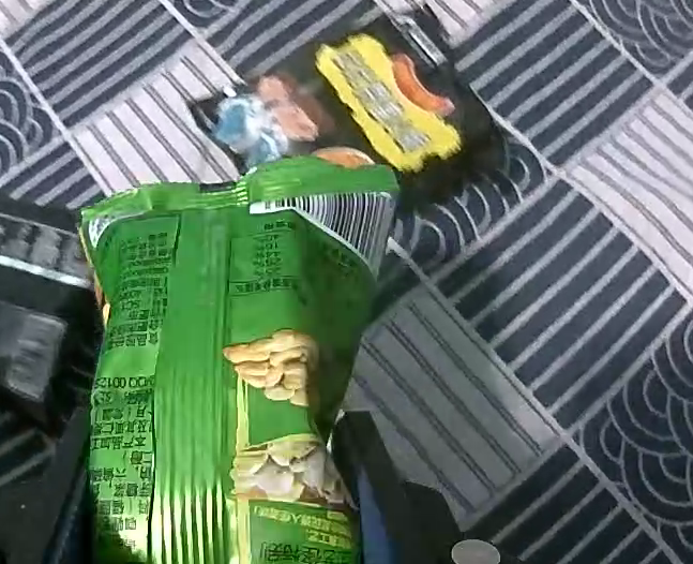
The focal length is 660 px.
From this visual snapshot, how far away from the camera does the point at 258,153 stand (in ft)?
0.768

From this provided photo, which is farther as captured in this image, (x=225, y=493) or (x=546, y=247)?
(x=546, y=247)

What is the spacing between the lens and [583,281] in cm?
23.8

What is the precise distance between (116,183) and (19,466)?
0.121 metres

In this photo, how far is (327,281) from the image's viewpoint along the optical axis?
124 mm

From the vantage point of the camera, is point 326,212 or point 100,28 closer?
point 326,212

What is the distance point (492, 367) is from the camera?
0.229 metres

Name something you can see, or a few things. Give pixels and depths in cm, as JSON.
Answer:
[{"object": "green snack bag", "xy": [239, 441], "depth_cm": 9.4}]

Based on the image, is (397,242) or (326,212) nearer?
(326,212)

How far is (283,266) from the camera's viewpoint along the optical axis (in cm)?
11.5

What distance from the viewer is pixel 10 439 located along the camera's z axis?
0.710 feet

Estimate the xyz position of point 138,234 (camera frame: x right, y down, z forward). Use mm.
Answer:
(-41, -9, 126)

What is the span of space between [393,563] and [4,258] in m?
0.197

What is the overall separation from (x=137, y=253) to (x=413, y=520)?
0.072 m

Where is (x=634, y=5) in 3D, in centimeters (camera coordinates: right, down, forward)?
(14.2, -12.6, 27.4)

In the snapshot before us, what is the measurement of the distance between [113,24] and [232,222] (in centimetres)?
20.6

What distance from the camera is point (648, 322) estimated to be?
0.751 ft

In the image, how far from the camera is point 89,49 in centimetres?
27.6
